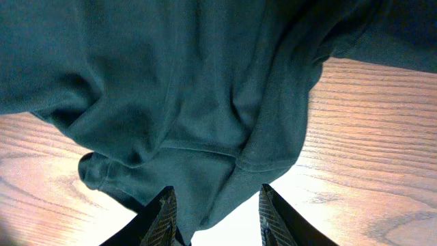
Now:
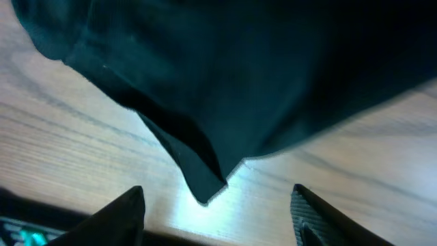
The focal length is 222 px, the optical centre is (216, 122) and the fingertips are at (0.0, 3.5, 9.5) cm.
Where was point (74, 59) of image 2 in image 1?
[102, 188]
